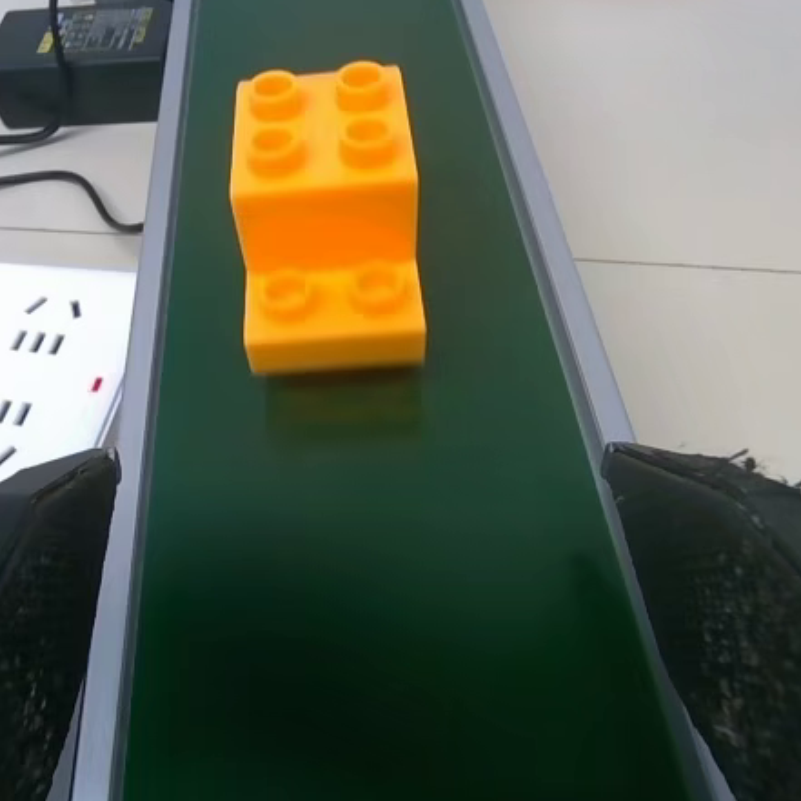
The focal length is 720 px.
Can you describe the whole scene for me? A yellow-orange toy brick with a stepped shape sits on a long dark green strip with silvery metal edges. Two black gripper fingers reach in from the lower left and right. A white power strip, a black power adapter and a black cable lie on the pale surface to the left.
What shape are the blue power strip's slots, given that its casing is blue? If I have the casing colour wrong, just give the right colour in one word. White
Tell me how long the object at (331, 215) is, end to end. Give it in centimeters. 5.9 cm.
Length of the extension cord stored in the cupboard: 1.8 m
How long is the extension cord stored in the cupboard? The extension cord in the cupboard is 1.8 m long.
Do you know how wide the object at (331, 215) is (centimeters)? 3.2 cm.
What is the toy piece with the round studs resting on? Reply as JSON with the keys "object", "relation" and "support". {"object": "studded toy piece", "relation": "on", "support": "green belt"}
